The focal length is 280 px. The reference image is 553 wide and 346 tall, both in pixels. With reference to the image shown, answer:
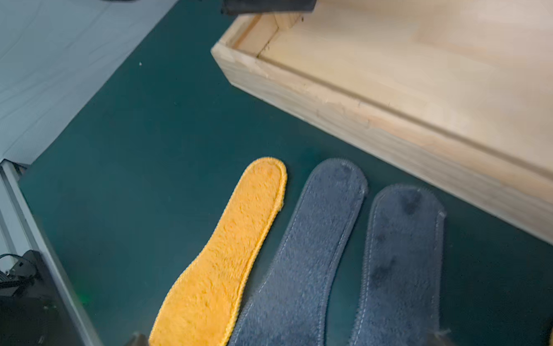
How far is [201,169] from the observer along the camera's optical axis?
0.35 meters

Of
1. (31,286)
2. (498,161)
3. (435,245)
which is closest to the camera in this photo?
(498,161)

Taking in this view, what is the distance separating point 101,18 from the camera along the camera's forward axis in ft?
1.59

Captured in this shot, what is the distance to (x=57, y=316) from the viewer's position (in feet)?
1.03

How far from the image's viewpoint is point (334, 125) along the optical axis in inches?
11.32

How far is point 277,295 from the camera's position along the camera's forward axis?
25.3cm

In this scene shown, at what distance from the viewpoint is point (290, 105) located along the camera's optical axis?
31.7cm

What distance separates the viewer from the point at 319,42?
14.46 inches

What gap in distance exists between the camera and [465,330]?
0.20m

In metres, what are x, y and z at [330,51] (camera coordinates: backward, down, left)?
(-0.354, -0.140, -0.068)

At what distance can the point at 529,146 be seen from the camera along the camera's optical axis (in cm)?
23.6

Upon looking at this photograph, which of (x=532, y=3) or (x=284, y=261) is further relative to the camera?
(x=532, y=3)

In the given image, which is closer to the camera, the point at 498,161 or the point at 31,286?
the point at 498,161

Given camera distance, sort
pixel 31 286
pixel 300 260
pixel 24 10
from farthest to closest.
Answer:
pixel 24 10 → pixel 31 286 → pixel 300 260

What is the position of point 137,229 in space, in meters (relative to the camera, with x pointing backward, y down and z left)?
(-0.339, 0.064, 0.168)

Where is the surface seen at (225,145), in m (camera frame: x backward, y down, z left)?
(-0.350, -0.031, 0.062)

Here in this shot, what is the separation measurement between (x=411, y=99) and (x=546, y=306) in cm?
19.8

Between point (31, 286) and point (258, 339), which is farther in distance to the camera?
point (31, 286)

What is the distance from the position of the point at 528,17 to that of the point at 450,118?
0.14 m

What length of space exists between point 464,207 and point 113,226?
387 mm

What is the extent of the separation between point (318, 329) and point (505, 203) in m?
0.17

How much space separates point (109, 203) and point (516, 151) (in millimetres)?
452

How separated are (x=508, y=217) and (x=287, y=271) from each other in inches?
7.41
